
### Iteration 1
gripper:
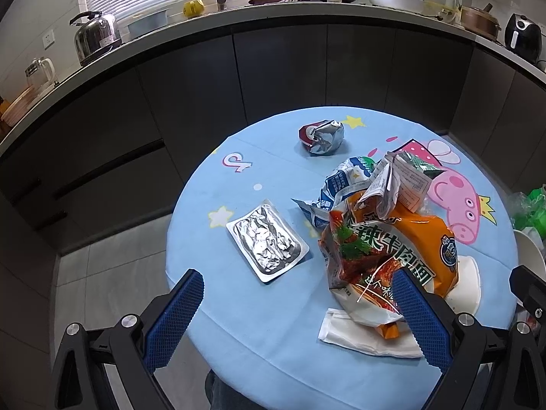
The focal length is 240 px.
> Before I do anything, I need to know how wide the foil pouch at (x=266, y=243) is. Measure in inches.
The span of the foil pouch at (x=266, y=243) from edge to edge is 2.6 inches.

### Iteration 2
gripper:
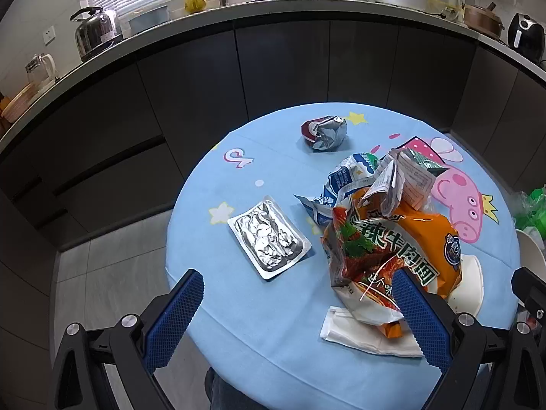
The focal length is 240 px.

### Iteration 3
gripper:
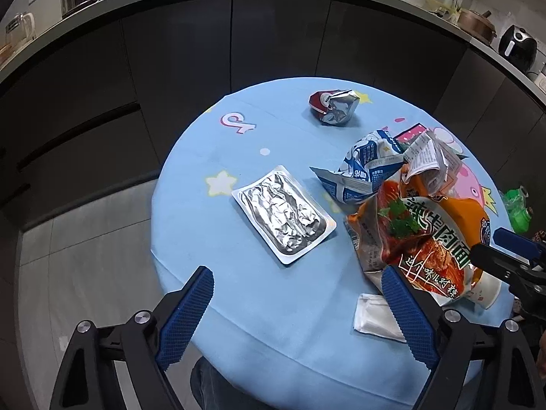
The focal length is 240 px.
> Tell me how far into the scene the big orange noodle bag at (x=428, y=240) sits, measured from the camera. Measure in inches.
The camera is separated from the big orange noodle bag at (x=428, y=240) by 7.7 inches.
